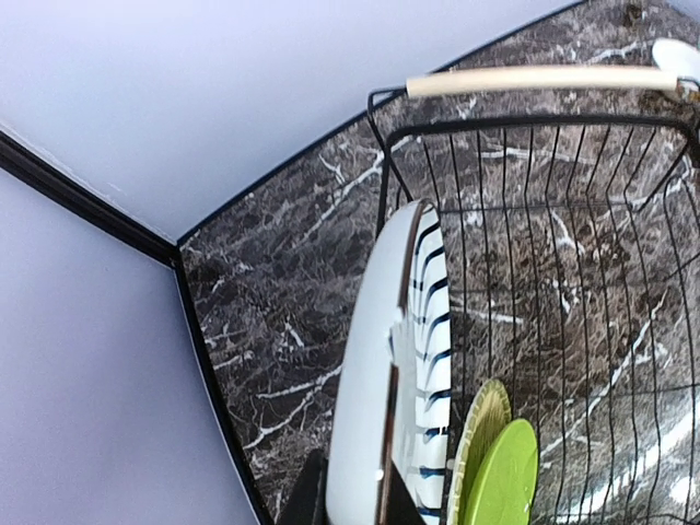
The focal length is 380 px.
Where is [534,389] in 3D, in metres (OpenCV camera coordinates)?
(0.201, 0.132, 0.341)

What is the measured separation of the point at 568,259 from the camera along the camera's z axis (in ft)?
1.231

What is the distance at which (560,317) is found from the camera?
35.7 cm

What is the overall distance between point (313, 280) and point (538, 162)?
334 mm

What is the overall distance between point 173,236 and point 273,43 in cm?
37.6

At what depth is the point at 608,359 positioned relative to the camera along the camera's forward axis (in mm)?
321

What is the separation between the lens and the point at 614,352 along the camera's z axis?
0.320 metres

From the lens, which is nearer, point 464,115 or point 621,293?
point 621,293

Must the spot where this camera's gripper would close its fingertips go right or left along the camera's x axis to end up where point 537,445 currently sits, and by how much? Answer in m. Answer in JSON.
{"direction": "right", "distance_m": 0.198}

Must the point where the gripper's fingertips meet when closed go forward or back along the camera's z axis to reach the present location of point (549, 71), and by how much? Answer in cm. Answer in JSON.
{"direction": "forward", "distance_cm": 15.5}

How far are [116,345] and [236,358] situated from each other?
161mm

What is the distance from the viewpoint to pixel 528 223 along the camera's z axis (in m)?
0.408

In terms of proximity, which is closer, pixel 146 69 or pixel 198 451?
pixel 146 69

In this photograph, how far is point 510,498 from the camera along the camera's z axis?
25.7 centimetres

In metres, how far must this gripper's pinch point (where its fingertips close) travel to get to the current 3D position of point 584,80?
0.318

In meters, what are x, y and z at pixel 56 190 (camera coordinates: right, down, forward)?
(-0.394, -0.101, 0.409)

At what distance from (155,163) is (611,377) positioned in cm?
64.6

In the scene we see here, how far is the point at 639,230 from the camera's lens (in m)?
0.351

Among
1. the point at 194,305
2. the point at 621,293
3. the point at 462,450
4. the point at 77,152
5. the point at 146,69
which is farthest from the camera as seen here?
the point at 194,305

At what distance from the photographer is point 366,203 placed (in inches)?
19.54

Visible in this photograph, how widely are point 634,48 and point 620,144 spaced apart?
248 millimetres

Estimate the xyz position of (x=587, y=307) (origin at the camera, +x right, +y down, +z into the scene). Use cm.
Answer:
(27.1, 4.9, 34.9)

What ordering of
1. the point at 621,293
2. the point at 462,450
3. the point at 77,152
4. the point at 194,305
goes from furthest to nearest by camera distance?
1. the point at 194,305
2. the point at 77,152
3. the point at 621,293
4. the point at 462,450

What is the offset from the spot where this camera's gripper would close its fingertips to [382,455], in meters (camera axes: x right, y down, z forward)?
(0.005, -0.017, -0.027)

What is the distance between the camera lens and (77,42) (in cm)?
30.5

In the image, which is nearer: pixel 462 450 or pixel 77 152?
pixel 462 450

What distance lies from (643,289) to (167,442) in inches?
23.09
